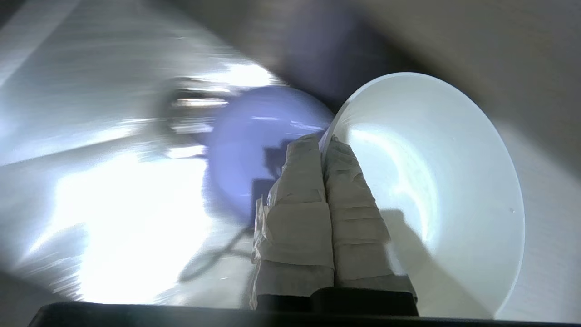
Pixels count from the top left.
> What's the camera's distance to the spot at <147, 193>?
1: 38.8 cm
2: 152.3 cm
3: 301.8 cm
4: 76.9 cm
1
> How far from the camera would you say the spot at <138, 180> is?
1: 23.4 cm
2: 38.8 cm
2
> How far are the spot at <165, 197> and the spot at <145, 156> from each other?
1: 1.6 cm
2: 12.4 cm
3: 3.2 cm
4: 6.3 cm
4
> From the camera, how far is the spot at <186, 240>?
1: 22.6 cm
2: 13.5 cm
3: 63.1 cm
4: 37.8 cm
4
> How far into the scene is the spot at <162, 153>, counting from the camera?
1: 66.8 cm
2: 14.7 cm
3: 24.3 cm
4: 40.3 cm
4
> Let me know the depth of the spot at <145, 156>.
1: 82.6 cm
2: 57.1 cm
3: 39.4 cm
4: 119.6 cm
3
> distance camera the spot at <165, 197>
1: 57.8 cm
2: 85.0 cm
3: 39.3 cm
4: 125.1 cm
3
